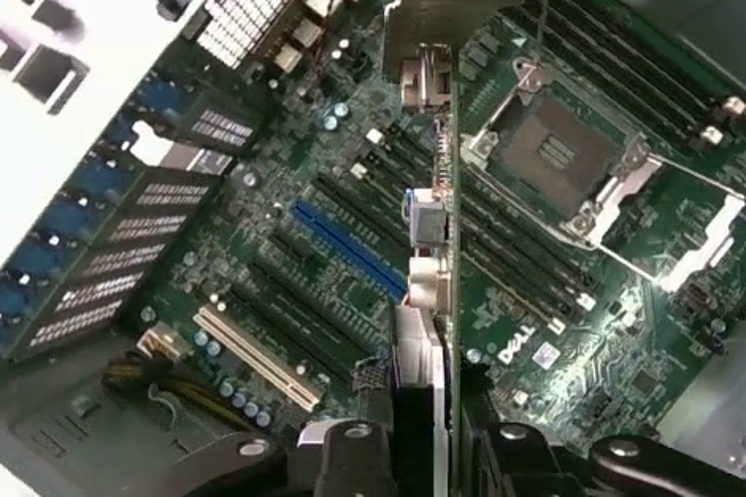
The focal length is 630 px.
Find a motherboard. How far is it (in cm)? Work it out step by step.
Location: (627, 226)
Opposite edges: (261, 79), (681, 392)
Size in the image = √((681 - 261)² + (392 - 79)²) = 524 px
Actual size ≈ 30.0 cm
Depth = focal length · actual size / size in the image = 630 · 30.0 / 524 = 36.1 cm
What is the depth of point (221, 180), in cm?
36.5
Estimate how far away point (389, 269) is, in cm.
36.2
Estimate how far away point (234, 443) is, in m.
0.102
